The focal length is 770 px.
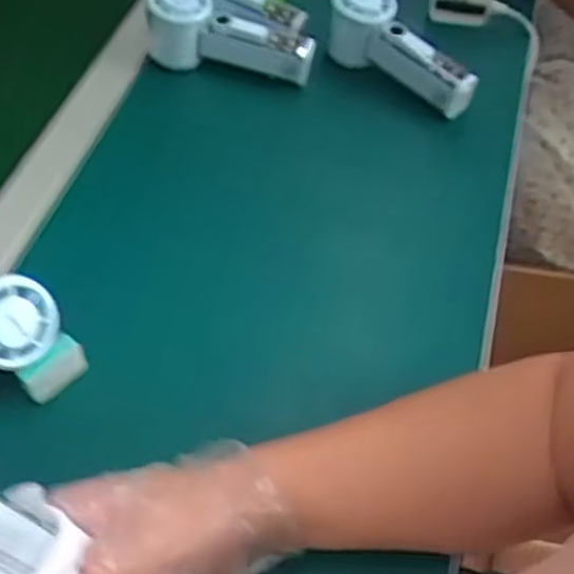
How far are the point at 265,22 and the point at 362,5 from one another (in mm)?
89

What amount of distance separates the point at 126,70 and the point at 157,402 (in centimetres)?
38.6

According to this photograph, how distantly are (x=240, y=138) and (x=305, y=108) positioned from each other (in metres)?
0.07

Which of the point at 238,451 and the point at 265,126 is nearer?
the point at 238,451

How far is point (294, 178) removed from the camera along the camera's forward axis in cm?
78.2

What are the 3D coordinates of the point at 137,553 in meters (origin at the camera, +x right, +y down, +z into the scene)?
(-0.065, 0.116, 0.332)

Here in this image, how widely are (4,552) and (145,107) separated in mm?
487

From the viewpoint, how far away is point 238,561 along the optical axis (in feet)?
1.19

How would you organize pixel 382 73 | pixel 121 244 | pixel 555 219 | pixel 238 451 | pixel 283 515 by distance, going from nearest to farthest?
1. pixel 283 515
2. pixel 238 451
3. pixel 382 73
4. pixel 121 244
5. pixel 555 219

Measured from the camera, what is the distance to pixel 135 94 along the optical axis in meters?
0.72

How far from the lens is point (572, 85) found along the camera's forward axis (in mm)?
972

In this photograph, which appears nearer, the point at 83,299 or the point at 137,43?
the point at 137,43

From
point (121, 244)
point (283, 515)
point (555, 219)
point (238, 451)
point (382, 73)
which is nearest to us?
point (283, 515)

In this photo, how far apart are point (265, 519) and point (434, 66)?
0.47 m

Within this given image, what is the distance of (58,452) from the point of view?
2.958ft

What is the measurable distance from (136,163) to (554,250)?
561mm

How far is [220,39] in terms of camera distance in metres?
0.69

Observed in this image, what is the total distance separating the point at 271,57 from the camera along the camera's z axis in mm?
697

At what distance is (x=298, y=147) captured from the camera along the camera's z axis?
75.5 cm

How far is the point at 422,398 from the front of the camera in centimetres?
44.3

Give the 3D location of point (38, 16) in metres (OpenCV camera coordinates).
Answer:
(-0.349, -0.380, 1.070)

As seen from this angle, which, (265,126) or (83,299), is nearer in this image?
(265,126)

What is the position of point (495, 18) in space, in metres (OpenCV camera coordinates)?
(0.214, -0.276, 0.790)
